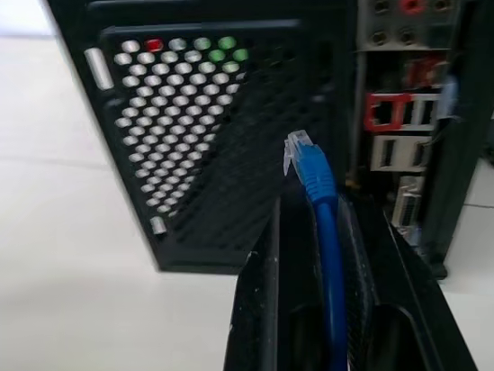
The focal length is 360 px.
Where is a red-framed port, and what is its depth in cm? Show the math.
Position in the image: (399, 101)
Opposite edges: (365, 112), (403, 112)
Span in pixels = 403 - 365 = 38 px
Real span ~ 1.7 cm
Depth = focal length * real span / span in pixels = 360 * 1.7 / 38 = 16.1 cm
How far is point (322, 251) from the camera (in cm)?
7.1
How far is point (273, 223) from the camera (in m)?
0.071
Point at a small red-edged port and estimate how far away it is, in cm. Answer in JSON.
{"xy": [412, 2], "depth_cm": 13.1}
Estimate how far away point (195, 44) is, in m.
0.146
